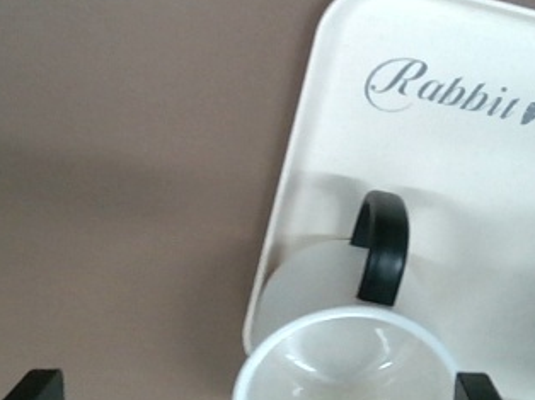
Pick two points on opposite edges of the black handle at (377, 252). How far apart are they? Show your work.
Actual size ~ 4.7 cm
Edges: (372, 302), (385, 194)
Apparent size = sqrt((385 - 372)**2 + (302 - 194)**2) = 109 px
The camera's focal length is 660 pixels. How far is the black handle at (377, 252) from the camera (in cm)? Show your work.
Distance from the camera = focal length * actual size / apparent size = 660 * 4.7 / 109 = 28.5 cm
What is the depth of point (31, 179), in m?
0.337
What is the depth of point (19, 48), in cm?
32.0
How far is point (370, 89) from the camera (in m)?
0.319
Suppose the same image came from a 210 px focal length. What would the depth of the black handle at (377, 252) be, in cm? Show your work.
Distance from the camera = focal length * actual size / apparent size = 210 * 4.7 / 109 = 9.1 cm
